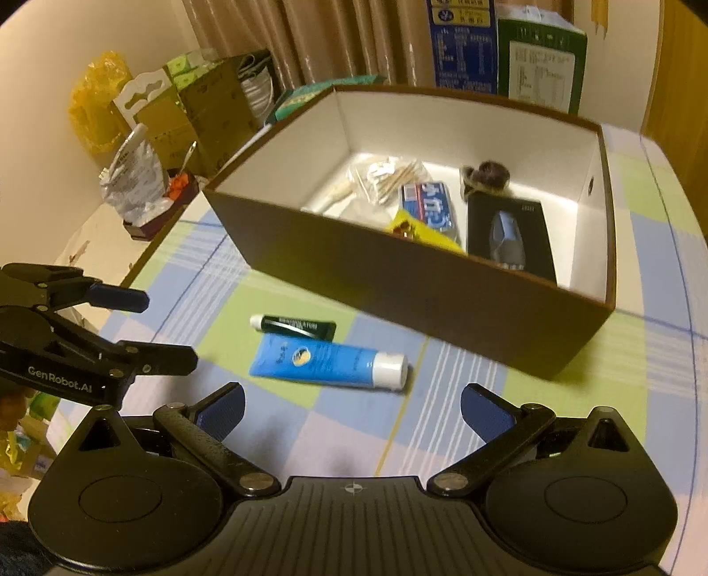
blue tube visible? Answer in JSON.
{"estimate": true}
camera to the smaller dark green tube distance pls
(Unit: mm) Answer in JSON.
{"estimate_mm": 286}
